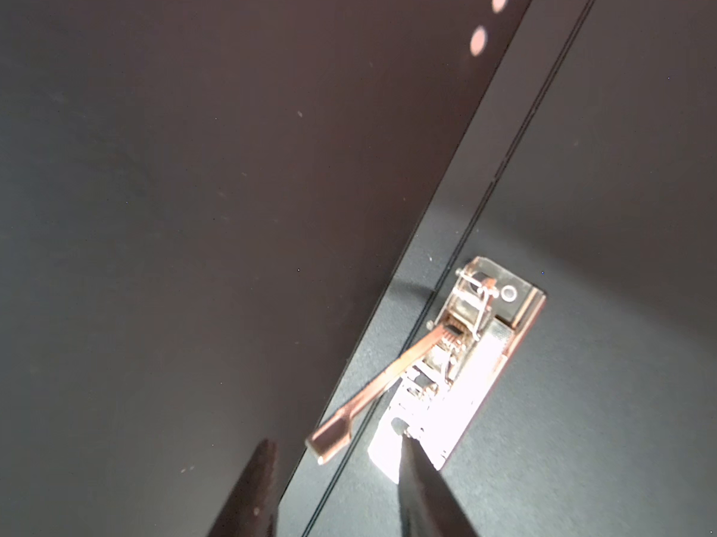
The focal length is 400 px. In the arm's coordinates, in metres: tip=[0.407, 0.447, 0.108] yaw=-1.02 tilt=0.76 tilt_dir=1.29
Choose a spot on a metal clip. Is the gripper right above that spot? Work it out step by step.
Metal clip: pixel (468, 366)
Spot straight below the gripper: (438, 375)
Offset right in the image ≈ 0.012 m
Offset up in the image ≈ 0.004 m
Image right, in the arm's axes = (cos(yaw), sin(yaw)) = (cos(-1.02), sin(-1.02)) = (0.523, -0.852)
Image up, in the arm's axes = (-sin(yaw), cos(yaw)) = (0.852, 0.523)
Move = offset right × image right + offset up × image up = 0.012 × (0.523, -0.852) + 0.004 × (0.852, 0.523) = (0.010, -0.008) m
New position = tip + move = (0.407, 0.447) + (0.010, -0.008) = (0.417, 0.439) m
Length of the move = √(0.010² + (-0.008)²) = 0.013 m
Lined up (within 0.02 m)? 0.013 < 0.02, so yes
